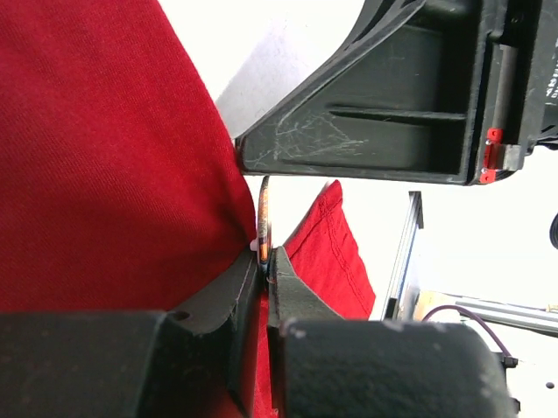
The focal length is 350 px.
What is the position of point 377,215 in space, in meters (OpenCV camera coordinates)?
(0.110, 0.007, 0.385)

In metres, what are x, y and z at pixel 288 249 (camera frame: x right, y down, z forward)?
(0.006, 0.024, 0.201)

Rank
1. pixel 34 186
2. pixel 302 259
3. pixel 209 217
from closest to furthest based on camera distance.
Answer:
pixel 34 186
pixel 209 217
pixel 302 259

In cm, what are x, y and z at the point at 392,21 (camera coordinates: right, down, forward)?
(3.8, -6.3, 11.5)

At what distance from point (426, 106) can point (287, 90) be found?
90 mm

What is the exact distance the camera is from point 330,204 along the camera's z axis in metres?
0.246

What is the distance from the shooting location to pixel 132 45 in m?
0.096

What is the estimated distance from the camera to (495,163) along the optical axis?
0.118 meters

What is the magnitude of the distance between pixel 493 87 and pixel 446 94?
0.015 m

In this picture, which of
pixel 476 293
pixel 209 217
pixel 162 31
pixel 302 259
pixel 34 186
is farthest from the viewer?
pixel 476 293

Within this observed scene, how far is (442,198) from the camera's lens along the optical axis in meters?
0.602

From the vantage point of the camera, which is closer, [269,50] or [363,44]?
[363,44]

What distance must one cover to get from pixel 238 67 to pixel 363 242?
234 mm

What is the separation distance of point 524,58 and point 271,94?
0.356ft

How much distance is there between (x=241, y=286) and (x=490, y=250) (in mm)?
673

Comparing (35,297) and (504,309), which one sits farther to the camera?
(504,309)

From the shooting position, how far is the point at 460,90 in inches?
4.73

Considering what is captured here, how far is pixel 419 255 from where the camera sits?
66.7 centimetres

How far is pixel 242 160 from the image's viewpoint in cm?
11.6

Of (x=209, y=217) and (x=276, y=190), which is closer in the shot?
(x=209, y=217)

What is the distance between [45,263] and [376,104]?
0.111 metres

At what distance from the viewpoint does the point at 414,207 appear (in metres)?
0.588

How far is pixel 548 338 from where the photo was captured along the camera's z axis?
2.006 ft
